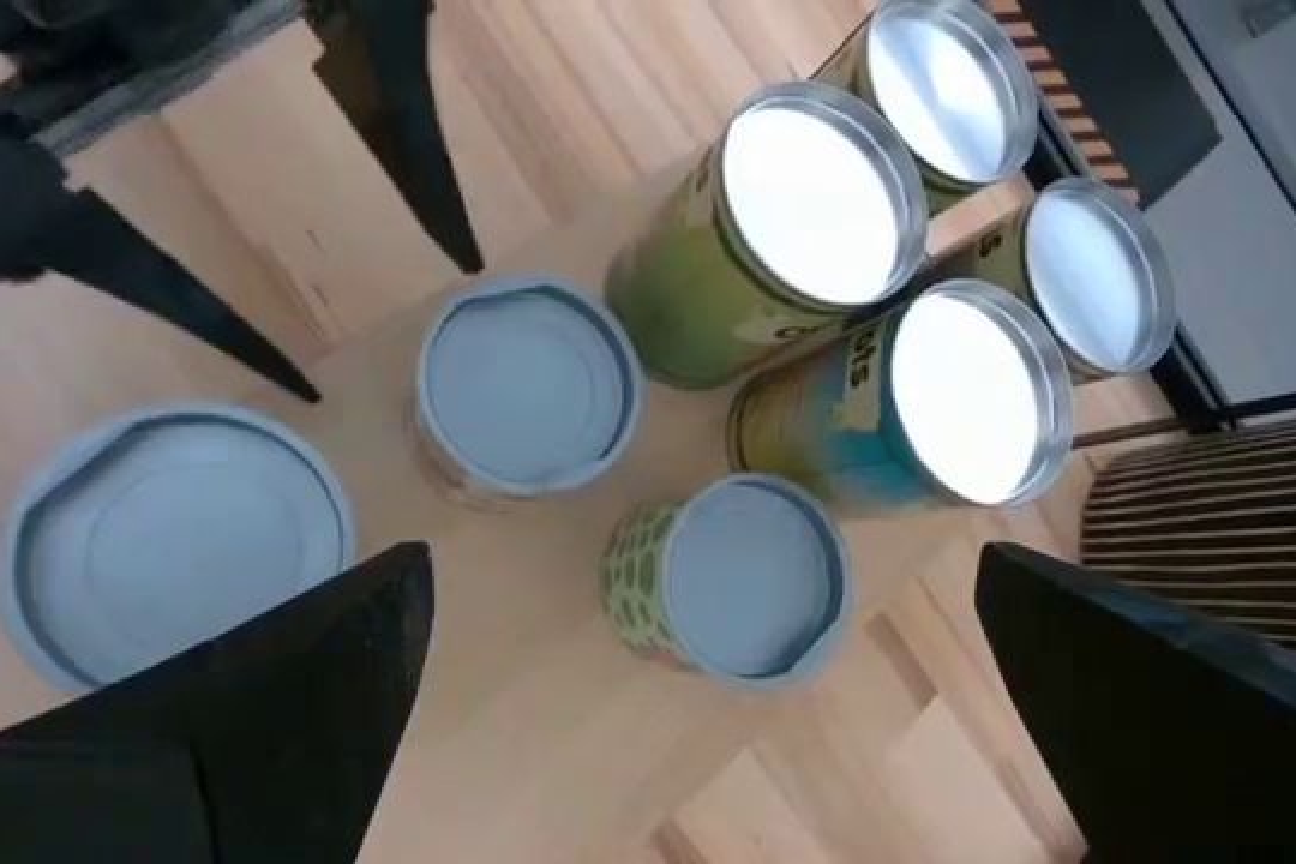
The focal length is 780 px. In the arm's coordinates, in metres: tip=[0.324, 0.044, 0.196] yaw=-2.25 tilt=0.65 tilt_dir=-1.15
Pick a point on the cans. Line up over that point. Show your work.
Cans: pixel (524, 382)
Spot straight below the gripper: (517, 586)
Error right in the image: about -0.010 m
Error up in the image: about 0.055 m
Image right, in the arm's axes = (cos(yaw), sin(yaw)) = (cos(-2.25), sin(-2.25)) = (-0.628, -0.778)
Image up, in the arm's axes = (-sin(yaw), cos(yaw)) = (0.778, -0.628)
Move = error right * image right + error up * image up = -0.010 * (-0.628, -0.778) + 0.055 * (0.778, -0.628) = (0.049, -0.027) m
New position = tip + move = (0.324, 0.044) + (0.049, -0.027) = (0.373, 0.017) m
Length of the move = sqrt(0.049^2 + (-0.027)^2) = 0.056 m
Lined up before the move (within 0.02 m)? 0.056 >= 0.02, so no
